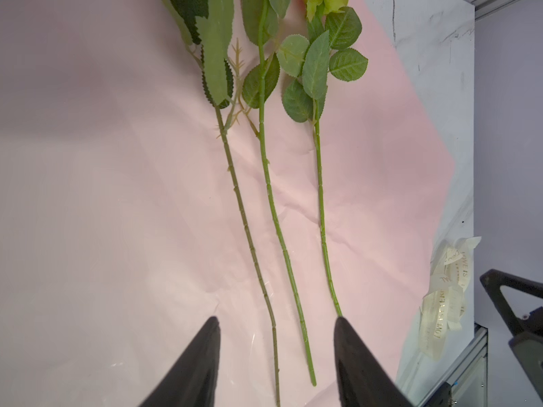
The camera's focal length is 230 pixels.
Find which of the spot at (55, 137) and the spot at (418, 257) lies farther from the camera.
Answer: The spot at (418, 257)
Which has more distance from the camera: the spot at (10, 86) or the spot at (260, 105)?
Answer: The spot at (260, 105)
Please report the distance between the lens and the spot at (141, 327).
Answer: 0.199 meters
